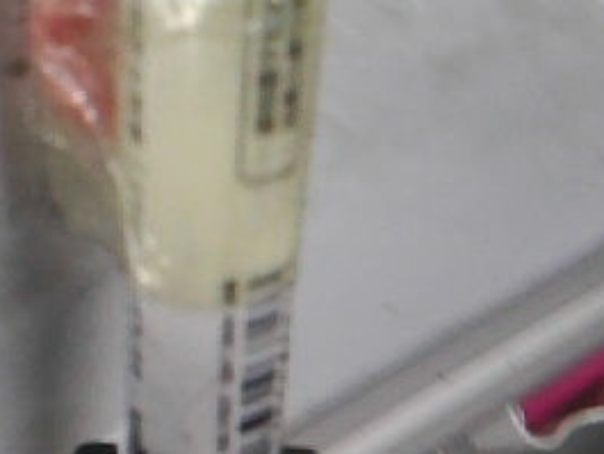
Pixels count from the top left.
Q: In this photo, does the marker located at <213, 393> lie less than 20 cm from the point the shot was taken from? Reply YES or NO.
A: YES.
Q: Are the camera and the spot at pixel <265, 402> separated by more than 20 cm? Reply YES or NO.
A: NO.
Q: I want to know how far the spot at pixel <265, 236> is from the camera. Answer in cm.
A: 8.6 cm from the camera.
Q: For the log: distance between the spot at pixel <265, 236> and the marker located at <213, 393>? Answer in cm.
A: 1.5 cm
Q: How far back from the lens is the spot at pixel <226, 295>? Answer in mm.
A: Maybe 87 mm.
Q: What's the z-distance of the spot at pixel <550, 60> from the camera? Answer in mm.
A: Maybe 159 mm.
